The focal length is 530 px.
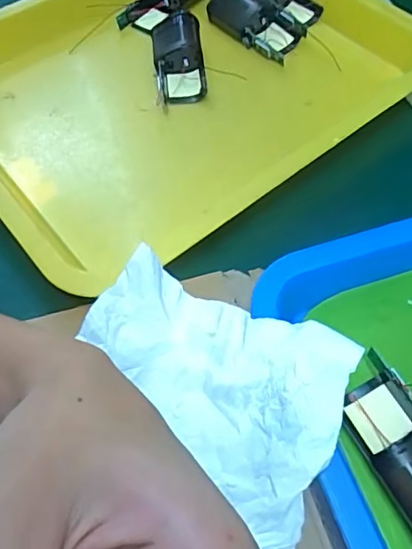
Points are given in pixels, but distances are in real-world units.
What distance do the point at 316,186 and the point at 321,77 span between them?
95 mm

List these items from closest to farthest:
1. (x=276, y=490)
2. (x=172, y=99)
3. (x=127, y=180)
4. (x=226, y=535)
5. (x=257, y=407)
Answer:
(x=226, y=535) < (x=276, y=490) < (x=257, y=407) < (x=127, y=180) < (x=172, y=99)

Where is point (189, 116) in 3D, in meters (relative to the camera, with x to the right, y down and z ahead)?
(-0.012, -0.116, 0.384)

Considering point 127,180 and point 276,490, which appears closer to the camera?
point 276,490

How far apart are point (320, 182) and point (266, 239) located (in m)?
0.064

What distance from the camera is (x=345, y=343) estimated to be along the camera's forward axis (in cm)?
25.6

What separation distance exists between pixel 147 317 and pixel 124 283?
0.021m

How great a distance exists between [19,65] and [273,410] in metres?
0.334

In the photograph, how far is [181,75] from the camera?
0.397 metres

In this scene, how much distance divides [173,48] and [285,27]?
10.4 cm

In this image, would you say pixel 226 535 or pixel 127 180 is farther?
pixel 127 180

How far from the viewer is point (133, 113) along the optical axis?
378 millimetres

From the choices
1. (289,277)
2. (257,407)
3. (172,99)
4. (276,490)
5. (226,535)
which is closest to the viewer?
(226,535)

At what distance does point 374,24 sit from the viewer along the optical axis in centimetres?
40.3

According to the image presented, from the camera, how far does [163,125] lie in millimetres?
380

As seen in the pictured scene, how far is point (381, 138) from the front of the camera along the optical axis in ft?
1.287

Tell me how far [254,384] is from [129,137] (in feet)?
0.653

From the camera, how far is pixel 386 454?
9.79 inches

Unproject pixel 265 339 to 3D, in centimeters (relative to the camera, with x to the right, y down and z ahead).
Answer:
(2.9, 3.1, 26.2)

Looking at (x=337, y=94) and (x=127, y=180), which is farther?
(x=337, y=94)

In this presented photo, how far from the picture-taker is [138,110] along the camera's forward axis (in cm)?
38.0

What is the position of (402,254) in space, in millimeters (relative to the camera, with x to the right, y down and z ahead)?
(110, -11, 302)

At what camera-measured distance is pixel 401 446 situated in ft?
0.810
